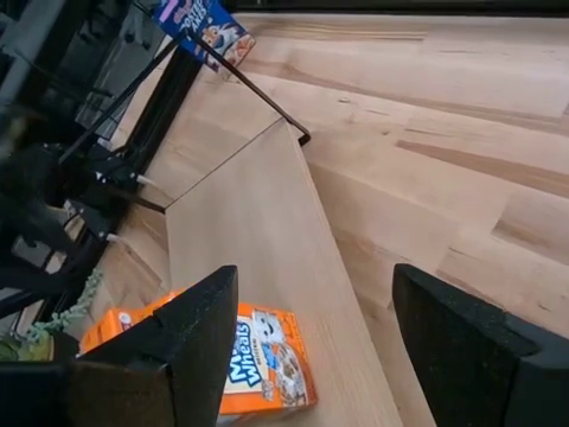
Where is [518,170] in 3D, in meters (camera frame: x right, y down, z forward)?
(0.180, -0.033, 0.295)

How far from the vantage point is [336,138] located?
41.6 centimetres

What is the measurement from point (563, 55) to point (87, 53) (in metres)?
3.81

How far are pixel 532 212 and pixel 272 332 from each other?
0.693 feet

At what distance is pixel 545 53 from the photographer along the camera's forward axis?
31.0 cm

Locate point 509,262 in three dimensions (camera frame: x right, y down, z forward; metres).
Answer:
(0.164, 0.036, 0.279)

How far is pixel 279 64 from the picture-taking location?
51.5 centimetres

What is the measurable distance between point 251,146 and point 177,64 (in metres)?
0.34

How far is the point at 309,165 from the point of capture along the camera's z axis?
42.6cm

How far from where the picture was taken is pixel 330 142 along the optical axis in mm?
419

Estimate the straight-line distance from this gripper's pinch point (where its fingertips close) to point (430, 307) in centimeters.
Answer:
3.4

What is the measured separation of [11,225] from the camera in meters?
0.27

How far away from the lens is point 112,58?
10.769ft

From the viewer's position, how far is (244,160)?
1.395ft

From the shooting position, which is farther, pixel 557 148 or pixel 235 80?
pixel 235 80

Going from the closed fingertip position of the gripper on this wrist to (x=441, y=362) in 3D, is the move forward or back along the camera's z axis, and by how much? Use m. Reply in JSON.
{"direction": "back", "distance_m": 0.030}

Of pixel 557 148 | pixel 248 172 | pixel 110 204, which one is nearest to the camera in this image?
pixel 557 148

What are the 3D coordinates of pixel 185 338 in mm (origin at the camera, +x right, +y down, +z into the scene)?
(-17, 21, 64)

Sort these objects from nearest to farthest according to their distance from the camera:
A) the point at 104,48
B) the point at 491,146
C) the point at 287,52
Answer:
the point at 491,146 → the point at 287,52 → the point at 104,48

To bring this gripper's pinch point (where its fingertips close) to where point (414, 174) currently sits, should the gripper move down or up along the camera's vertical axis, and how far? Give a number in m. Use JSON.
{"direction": "up", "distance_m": 0.053}

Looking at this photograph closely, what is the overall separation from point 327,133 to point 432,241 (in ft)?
0.56

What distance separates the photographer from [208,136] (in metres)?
0.56

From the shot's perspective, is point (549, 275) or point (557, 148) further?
point (557, 148)

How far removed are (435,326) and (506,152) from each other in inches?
10.83

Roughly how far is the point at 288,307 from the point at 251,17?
47.0 centimetres

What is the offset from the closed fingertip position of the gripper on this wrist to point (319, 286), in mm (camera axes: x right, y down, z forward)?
(18, 41, 207)

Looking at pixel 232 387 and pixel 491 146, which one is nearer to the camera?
pixel 232 387
